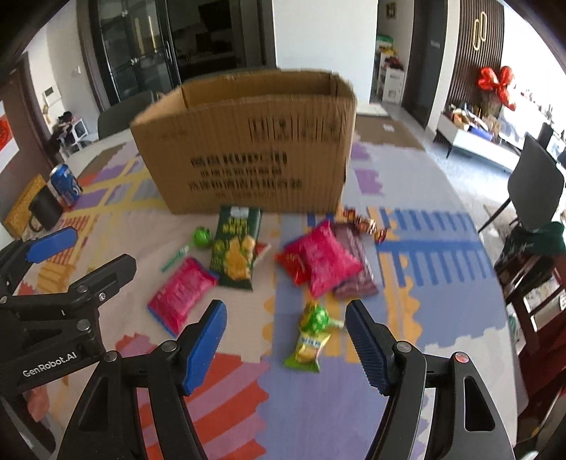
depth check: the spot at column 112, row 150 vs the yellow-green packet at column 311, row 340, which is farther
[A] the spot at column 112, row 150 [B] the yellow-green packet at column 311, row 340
[A] the spot at column 112, row 150
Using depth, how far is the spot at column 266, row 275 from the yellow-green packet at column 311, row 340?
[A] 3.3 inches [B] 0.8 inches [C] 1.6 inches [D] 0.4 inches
[A] 3.3 inches
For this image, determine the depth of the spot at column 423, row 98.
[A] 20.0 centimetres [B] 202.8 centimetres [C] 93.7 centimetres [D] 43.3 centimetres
[B] 202.8 centimetres
